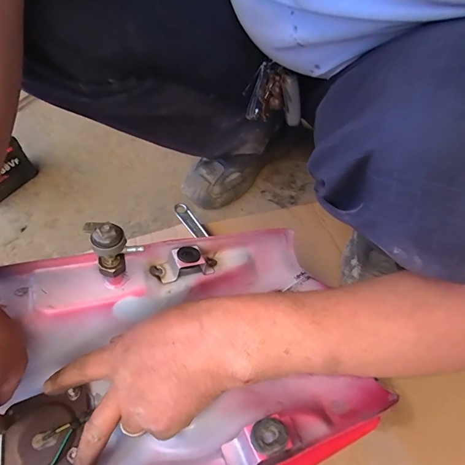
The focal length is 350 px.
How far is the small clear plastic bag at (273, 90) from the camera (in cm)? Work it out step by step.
Edges: (265, 61), (265, 121)
Actual span ≈ 7.6 cm
Span in pixels = 121 − 61 = 60 px
Distance = focal length × actual span / span in pixels = 350 × 7.6 / 60 = 44.3 cm
